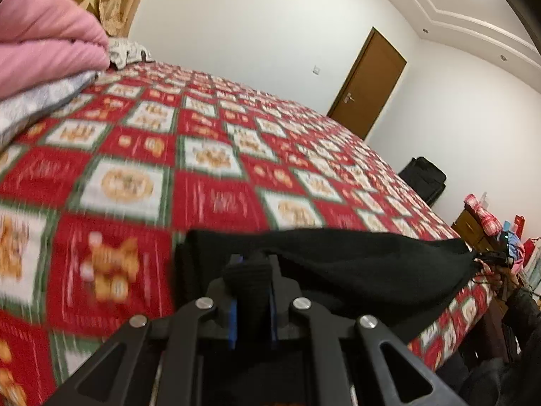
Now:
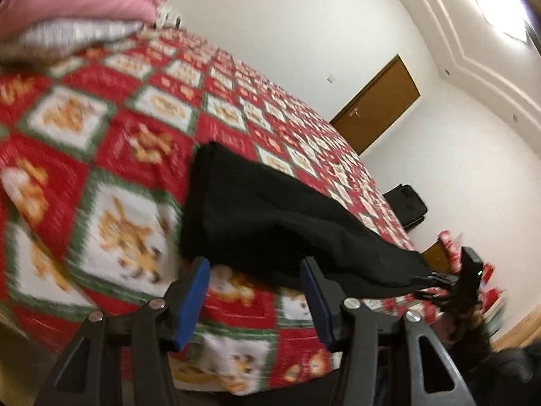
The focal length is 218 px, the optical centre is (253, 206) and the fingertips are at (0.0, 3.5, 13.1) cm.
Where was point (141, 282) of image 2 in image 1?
out of view
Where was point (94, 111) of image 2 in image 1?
[30, 234]
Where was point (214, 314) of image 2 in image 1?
out of view
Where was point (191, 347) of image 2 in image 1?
out of view
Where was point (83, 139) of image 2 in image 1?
[26, 286]
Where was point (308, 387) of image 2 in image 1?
out of view
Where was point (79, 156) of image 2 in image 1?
[29, 316]
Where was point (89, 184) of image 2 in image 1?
[57, 355]
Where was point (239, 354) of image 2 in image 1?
out of view
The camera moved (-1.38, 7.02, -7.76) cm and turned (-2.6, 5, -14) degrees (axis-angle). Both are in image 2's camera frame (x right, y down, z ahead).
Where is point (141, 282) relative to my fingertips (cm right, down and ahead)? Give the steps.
Match in image 1: out of view, so can't triangulate
Depth by eye: about 12.7 cm
Right of the camera: about -7.6 cm
Down from the camera: about 5.1 cm
From the fingertips = (right, down, depth) - fingertips = (-7.6, 5.1, 12.7) - (0.0, 3.5, 13.1) = (-7.6, 1.6, -0.4) cm
Between the fingers? no
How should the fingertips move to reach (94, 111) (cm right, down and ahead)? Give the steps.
Match in image 1: (30, 234)
Lens distortion: too large to triangulate
Depth by eye: about 15.9 cm
Right of the camera: about -15.9 cm
Down from the camera: about -9.6 cm
From the fingertips = (right, down, depth) - fingertips = (-15.9, -9.6, 15.9) - (0.0, 3.5, 13.1) = (-15.9, -13.1, 2.8) cm
Between the fingers? no
